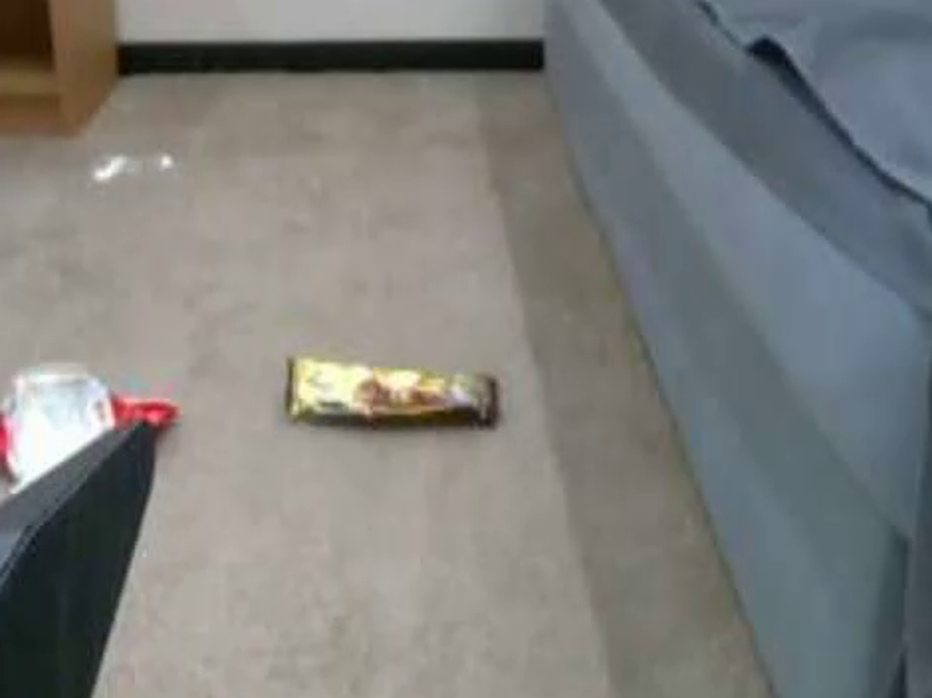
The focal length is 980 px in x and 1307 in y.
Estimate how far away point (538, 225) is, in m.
1.32
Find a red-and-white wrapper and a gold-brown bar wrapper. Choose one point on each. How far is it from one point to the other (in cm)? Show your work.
Red-and-white wrapper: at (62, 405), depth ≈ 85.8 cm
Gold-brown bar wrapper: at (332, 391), depth ≈ 93.8 cm
Difference in the image plane ≈ 22.7 cm
Depth difference = 93.8 − 85.8 = 8.0 cm
Straight-line distance = √(difference in the image plane² + depth difference²) = √(22.7² + 8.0²) = 24.1 cm
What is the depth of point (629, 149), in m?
0.98
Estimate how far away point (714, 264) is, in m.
0.72
